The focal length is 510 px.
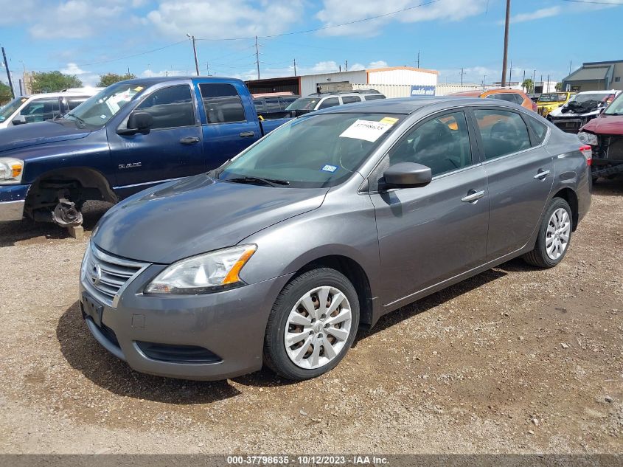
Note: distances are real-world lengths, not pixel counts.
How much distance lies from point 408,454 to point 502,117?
3.07m

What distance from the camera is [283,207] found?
3039mm

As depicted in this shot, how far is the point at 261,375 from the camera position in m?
3.23

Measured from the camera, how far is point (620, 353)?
3412 millimetres

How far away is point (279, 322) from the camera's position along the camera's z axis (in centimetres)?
286

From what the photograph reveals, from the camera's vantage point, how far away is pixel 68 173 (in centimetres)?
619

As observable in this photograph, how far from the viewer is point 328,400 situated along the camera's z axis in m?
2.96

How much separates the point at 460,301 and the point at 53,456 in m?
3.16

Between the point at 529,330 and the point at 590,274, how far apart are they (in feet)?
5.02

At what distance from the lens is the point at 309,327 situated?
303cm

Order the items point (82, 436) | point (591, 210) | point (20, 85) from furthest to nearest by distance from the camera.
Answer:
point (20, 85) → point (591, 210) → point (82, 436)

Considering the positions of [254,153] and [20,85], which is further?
[20,85]

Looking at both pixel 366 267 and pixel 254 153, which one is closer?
pixel 366 267

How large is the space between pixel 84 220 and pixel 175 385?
507cm

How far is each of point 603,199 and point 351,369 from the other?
6.83 m

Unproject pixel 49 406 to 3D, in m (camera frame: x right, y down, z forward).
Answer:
(-1.50, 0.99, 2.93)

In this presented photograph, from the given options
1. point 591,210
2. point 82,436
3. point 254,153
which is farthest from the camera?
point 591,210

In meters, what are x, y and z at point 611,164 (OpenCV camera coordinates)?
(4.97, -1.14, 8.43)

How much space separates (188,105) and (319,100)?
33.7 feet

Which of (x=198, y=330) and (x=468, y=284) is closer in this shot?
(x=198, y=330)

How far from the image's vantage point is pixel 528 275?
484cm

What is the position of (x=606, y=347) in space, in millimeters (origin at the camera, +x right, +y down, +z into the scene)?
(2028, 786, 3500)

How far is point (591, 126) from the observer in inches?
344
